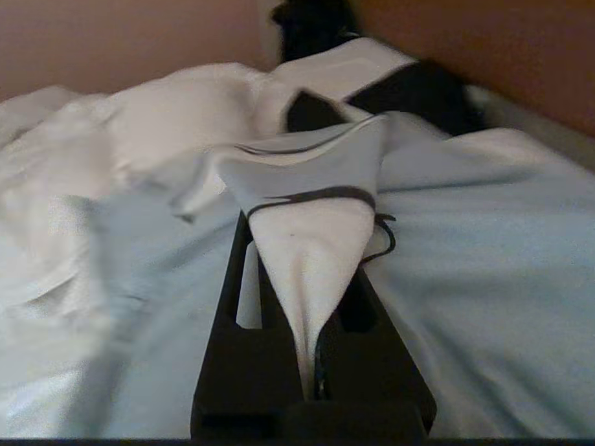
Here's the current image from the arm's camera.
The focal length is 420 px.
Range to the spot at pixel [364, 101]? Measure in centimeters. approximately 109.8 cm
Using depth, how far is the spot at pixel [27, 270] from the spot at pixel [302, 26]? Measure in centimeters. approximately 133.6 cm
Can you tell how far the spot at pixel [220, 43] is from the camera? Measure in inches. approximately 78.6 in
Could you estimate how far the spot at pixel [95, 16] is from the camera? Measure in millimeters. approximately 1780 mm
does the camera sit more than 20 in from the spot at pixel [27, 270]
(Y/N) Y
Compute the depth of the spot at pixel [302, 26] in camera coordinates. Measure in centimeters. approximately 164.6 cm
